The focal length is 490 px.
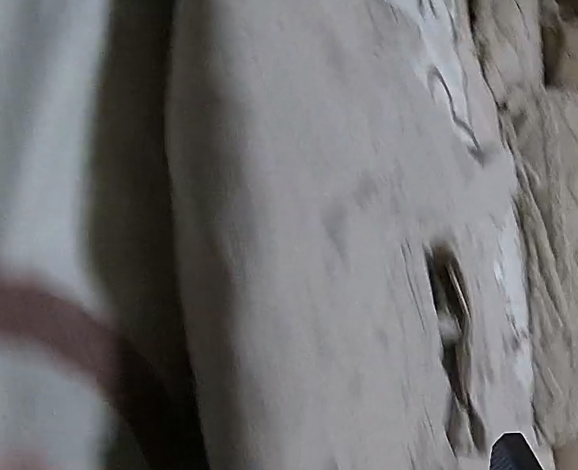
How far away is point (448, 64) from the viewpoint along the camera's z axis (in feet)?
1.541

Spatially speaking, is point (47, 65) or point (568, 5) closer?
point (47, 65)

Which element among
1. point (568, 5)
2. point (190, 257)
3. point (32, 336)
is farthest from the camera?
point (568, 5)

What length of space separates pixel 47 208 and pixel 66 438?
0.040 meters

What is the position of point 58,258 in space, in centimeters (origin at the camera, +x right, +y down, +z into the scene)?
(-4.2, 0.3, 8.1)

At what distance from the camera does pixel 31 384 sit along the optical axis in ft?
0.230

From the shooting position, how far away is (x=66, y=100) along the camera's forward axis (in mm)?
86

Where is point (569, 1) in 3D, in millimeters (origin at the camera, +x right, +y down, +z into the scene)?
(634, -602, 944)

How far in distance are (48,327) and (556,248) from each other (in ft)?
2.783

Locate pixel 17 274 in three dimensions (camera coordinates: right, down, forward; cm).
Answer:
(-4.6, 0.5, 7.2)

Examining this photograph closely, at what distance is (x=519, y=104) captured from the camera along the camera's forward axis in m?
0.793

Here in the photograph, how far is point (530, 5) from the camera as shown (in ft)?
2.311

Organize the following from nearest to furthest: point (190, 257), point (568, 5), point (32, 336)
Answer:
point (32, 336) → point (190, 257) → point (568, 5)

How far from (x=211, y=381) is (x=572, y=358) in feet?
2.689

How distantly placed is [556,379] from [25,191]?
842 mm

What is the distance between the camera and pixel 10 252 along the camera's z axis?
71mm

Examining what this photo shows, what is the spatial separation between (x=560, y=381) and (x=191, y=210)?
81.5 cm

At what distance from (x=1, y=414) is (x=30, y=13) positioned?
0.071m

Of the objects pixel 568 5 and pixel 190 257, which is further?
pixel 568 5

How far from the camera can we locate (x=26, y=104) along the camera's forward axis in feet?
0.254

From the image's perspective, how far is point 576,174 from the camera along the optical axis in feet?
2.536

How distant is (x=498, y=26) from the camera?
632mm
